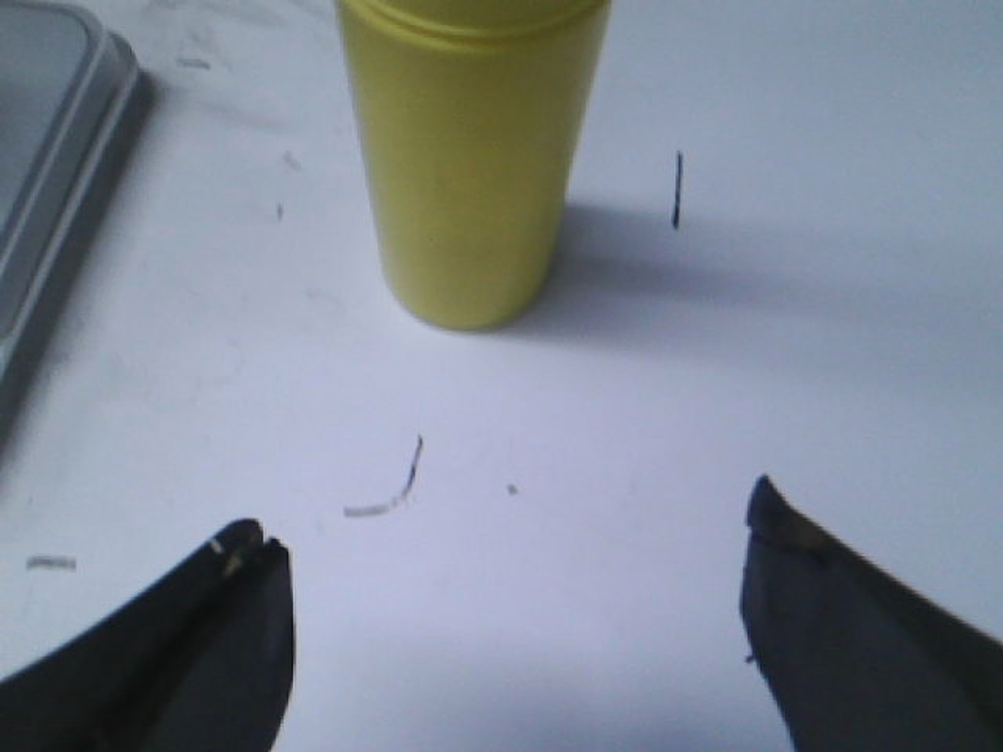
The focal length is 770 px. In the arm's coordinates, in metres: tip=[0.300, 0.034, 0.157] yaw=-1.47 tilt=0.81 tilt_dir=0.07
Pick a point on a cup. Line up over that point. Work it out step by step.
Cup: at (467, 86)
Going straight down, the gripper lands at: (502, 653)
Error right in the image ~ -0.008 m
Error up in the image ~ 0.102 m
Image right, in the arm's axes = (cos(yaw), sin(yaw)) = (cos(-1.47), sin(-1.47)) = (0.101, -0.995)
Image up, in the arm's axes = (-sin(yaw), cos(yaw)) = (0.995, 0.101)
Move = error right * image right + error up * image up = -0.008 * (0.101, -0.995) + 0.102 * (0.995, 0.101) = (0.101, 0.018) m
New position = tip + move = (0.300, 0.034) + (0.101, 0.018) = (0.401, 0.052) m
Length of the move = sqrt(0.101**2 + 0.018**2) = 0.103 m
Lined up before moving (within 0.02 m)? 0.103 >= 0.02, so no
